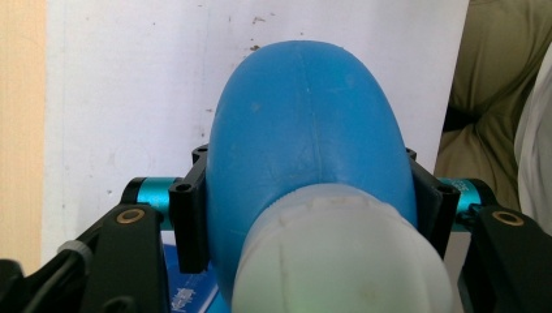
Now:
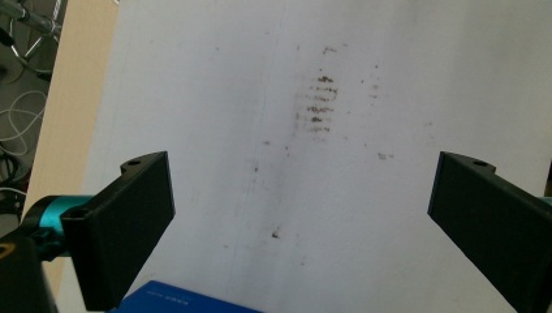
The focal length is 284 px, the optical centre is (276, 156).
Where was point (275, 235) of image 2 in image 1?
hidden
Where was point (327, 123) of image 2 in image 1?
hidden
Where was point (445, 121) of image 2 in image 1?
hidden
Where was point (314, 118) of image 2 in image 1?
hidden
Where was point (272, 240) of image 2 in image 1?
hidden
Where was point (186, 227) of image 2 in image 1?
hidden
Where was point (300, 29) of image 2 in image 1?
[229, 0]
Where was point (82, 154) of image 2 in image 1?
[39, 133]
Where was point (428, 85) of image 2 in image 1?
[347, 48]
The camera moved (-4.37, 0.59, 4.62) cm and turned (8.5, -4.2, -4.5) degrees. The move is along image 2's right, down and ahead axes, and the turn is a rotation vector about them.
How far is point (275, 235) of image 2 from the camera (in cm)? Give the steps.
Match in image 1: hidden, so can't triangulate
Estimated depth ~ 31.3 cm
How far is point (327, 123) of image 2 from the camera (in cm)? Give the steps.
Match in image 1: hidden, so can't triangulate
Estimated depth ~ 30.9 cm
